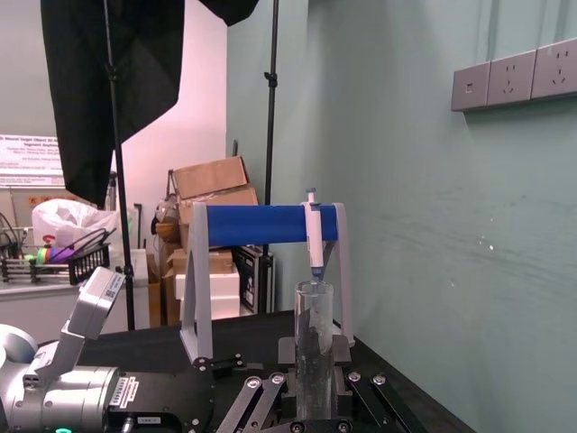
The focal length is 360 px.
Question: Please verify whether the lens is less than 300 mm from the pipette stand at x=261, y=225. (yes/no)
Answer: No.

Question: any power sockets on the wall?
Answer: Yes, there are grey sockets on the wall at the upper right.

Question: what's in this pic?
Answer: A robot gripper holds a clear cylinder in front of a blue and grey stand with a pipette hanging on it, with cardboard boxes and a green wall behind.

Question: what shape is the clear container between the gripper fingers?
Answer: Tall, narrow cylinder

